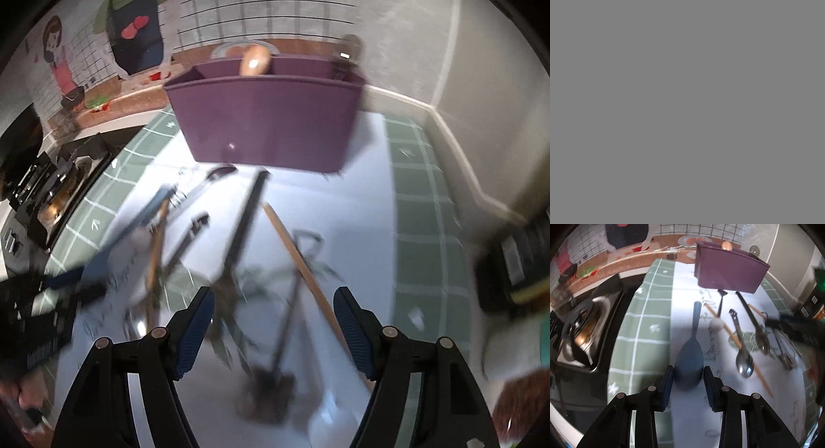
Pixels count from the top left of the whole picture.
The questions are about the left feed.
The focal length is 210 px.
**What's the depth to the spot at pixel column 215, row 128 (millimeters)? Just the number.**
185

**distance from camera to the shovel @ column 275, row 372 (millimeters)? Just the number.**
123

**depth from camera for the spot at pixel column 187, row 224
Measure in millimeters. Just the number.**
190

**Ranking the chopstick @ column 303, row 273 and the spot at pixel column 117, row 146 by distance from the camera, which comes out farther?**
spot at pixel column 117, row 146

